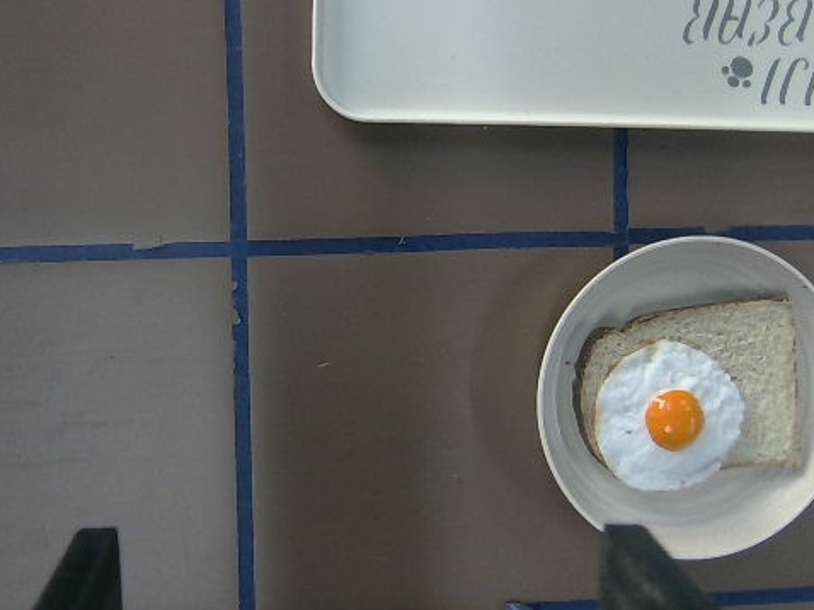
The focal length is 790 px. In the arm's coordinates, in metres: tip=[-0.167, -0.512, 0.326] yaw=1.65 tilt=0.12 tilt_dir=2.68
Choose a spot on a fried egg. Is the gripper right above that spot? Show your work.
Fried egg: at (671, 409)
Where the gripper would land: (285, 351)
Gap right in the picture: about 0.228 m
Gap up in the picture: about -0.038 m
Picture right, in the arm's axes = (cos(yaw), sin(yaw)) = (cos(1.65), sin(1.65)) = (-0.079, 0.997)
Picture up, in the arm's axes = (-sin(yaw), cos(yaw)) = (-0.997, -0.079)
Move = gap right * picture right + gap up * picture up = 0.228 * (-0.079, 0.997) + (-0.038) * (-0.997, -0.079) = (0.020, 0.230) m
Target = tip + move = (-0.167, -0.512) + (0.020, 0.230) = (-0.147, -0.282) m
Distance to move = sqrt(0.020^2 + 0.230^2) = 0.231 m
Lined up (within 0.02 m)? 0.231 >= 0.02, so no
